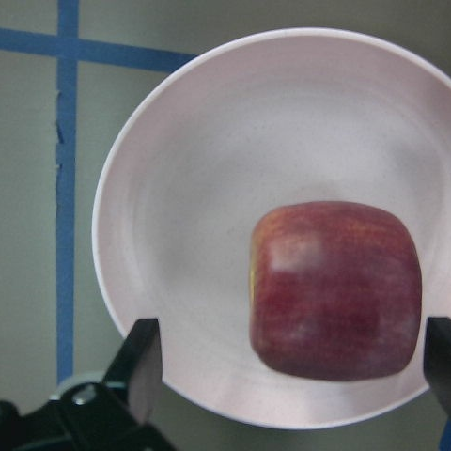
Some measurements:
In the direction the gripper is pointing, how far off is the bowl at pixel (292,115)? 6 cm.
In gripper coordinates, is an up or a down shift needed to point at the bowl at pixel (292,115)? Up.
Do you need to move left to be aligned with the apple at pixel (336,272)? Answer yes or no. No.
